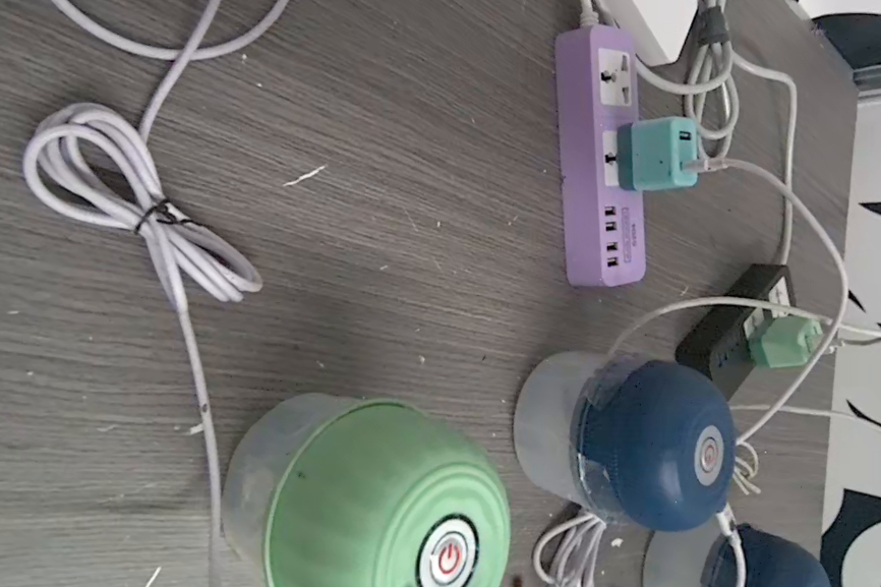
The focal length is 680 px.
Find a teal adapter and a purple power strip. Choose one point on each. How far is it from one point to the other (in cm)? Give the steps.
Teal adapter: pixel (658, 157), depth ≈ 42.0 cm
Purple power strip: pixel (591, 51), depth ≈ 43.0 cm
Offset in the image plane ≈ 7.5 cm
Depth offset = 43.0 - 42.0 = 1.0 cm
Straight-line distance = sqrt(offset in the image plane^2 + depth offset^2) = sqrt(7.5^2 + 1.0^2) = 7.6 cm
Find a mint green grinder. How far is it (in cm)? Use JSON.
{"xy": [367, 495], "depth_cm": 22.7}
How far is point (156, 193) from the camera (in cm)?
26.6
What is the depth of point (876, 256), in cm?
83.5
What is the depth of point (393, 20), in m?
0.363
